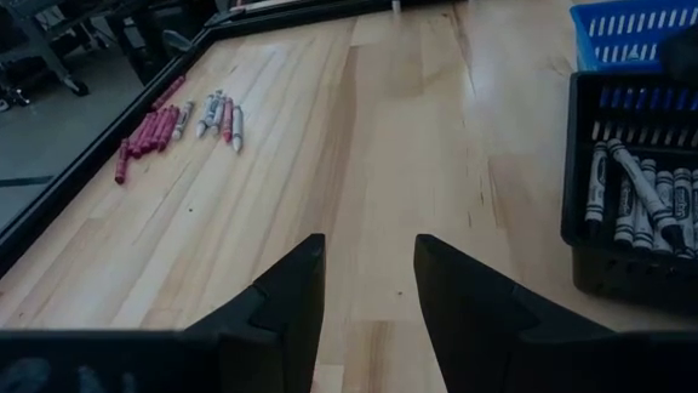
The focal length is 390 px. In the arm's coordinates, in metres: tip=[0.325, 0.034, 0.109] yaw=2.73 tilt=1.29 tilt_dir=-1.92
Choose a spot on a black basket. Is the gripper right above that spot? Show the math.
Black basket: pixel (676, 137)
Going straight down, the gripper lands: below the image
Error right in the image: about 0.195 m
Error up in the image: about 0.150 m
Image right, in the arm's axes = (cos(yaw), sin(yaw)) = (cos(2.73), sin(2.73)) = (-0.916, 0.400)
Image up, in the arm's axes = (-sin(yaw), cos(yaw)) = (-0.400, -0.916)
Move = error right * image right + error up * image up = 0.195 * (-0.916, 0.400) + 0.150 * (-0.400, -0.916) = (-0.239, -0.059) m
Target = tip + move = (0.325, 0.034) + (-0.239, -0.059) = (0.086, -0.025) m
Length of the move = sqrt((-0.239)^2 + (-0.059)^2) = 0.246 m
Lined up (within 0.02 m)? 0.246 >= 0.02, so no
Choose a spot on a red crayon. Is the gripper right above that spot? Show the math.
Red crayon: pixel (119, 177)
Going straight down, the gripper lands: below the image
Error right in the image: about -0.254 m
Error up in the image: about 0.234 m
Image right, in the arm's axes = (cos(yaw), sin(yaw)) = (cos(2.73), sin(2.73)) = (-0.916, 0.400)
Image up, in the arm's axes = (-sin(yaw), cos(yaw)) = (-0.400, -0.916)
Move = error right * image right + error up * image up = -0.254 * (-0.916, 0.400) + 0.234 * (-0.400, -0.916) = (0.139, -0.316) m
Target = tip + move = (0.325, 0.034) + (0.139, -0.316) = (0.464, -0.282) m
Length of the move = sqrt(0.139^2 + (-0.316)^2) = 0.345 m
Lined up (within 0.02 m)? 0.345 >= 0.02, so no
